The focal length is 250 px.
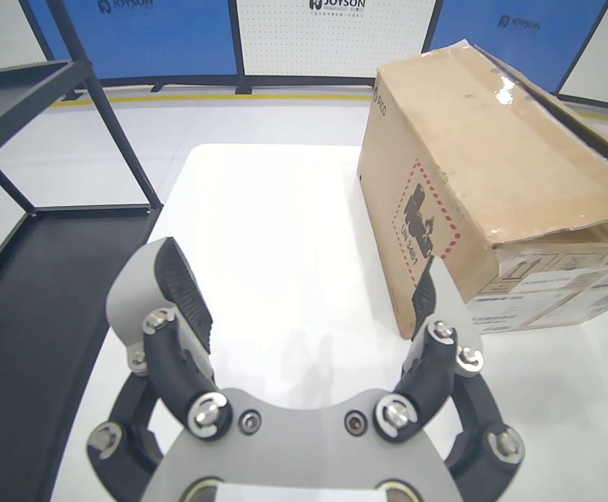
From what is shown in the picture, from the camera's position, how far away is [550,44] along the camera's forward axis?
1.800 meters

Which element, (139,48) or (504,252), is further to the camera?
(139,48)

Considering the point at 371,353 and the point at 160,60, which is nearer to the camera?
the point at 371,353

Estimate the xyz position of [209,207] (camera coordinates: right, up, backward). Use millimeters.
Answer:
(-147, 68, -389)

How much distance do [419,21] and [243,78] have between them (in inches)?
56.04

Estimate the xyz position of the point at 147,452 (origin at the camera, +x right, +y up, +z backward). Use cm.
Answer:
(-4.3, -5.6, -6.6)

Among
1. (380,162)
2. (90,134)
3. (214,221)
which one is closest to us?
(380,162)

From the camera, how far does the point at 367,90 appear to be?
2140mm

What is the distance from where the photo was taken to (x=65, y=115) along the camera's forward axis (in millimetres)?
1728

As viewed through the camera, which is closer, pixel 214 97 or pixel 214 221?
pixel 214 221

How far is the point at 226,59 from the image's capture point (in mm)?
1895

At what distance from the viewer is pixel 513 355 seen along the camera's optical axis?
265 millimetres

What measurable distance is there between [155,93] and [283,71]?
1092 mm

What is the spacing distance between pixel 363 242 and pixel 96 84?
54.5 cm

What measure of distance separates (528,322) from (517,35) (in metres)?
2.771

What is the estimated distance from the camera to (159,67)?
6.223ft

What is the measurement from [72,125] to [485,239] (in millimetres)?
2460

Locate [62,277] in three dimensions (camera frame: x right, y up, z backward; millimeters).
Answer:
(-531, -58, -524)

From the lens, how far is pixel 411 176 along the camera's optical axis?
0.238 m

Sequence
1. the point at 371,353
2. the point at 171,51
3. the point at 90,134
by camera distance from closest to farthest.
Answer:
the point at 371,353 < the point at 90,134 < the point at 171,51

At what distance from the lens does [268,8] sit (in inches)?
65.60

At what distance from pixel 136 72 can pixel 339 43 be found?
163.6cm

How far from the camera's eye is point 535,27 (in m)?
1.709
